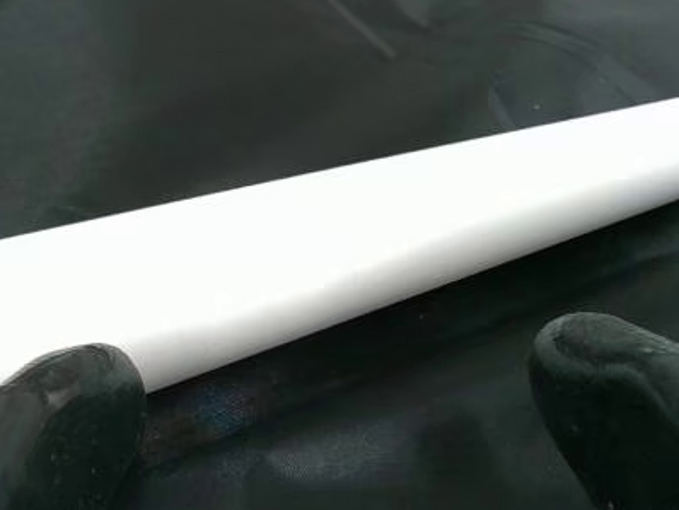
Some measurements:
The Euclidean distance from the surface at (x=644, y=57) to the surface at (x=260, y=57) measures 14.3 cm.
The segment joining the surface at (x=570, y=278) and the surface at (x=321, y=485) has a length of 8.9 cm.
Relative to the camera, the surface at (x=570, y=278) sits at a depth of 18.1 cm.
Along the camera's viewing axis, the surface at (x=260, y=57) is 22.0 cm out.
